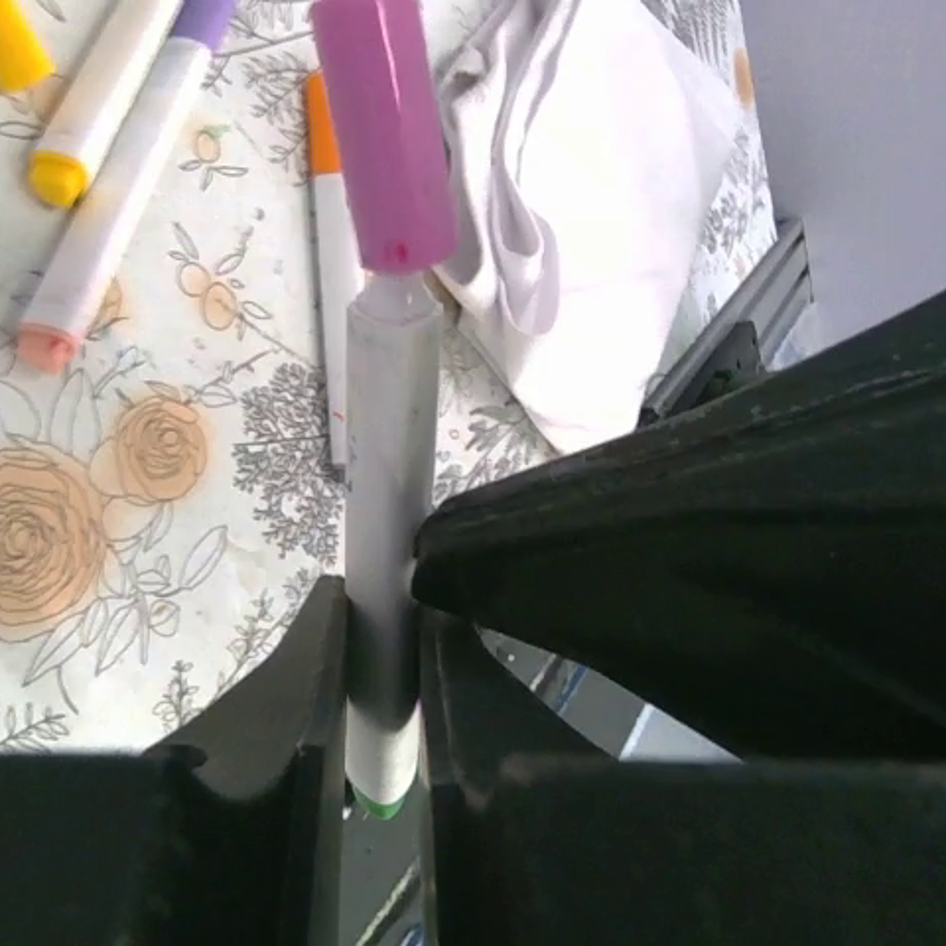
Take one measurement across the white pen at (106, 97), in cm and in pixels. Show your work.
Actual size ≈ 1.3 cm
Opposite edges: (73, 80), (128, 109)
Size in the image = √((128 - 73)² + (109 - 80)²) = 62 px
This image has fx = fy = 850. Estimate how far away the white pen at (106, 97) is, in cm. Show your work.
Distance from the camera = focal length × actual size / size in the image = 850 × 1.3 / 62 = 17.8 cm
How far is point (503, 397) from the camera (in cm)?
33.7
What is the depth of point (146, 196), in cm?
19.9
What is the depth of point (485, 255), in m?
0.277
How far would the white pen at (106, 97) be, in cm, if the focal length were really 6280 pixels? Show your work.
Distance from the camera = focal length × actual size / size in the image = 6280 × 1.3 / 62 = 131.7 cm
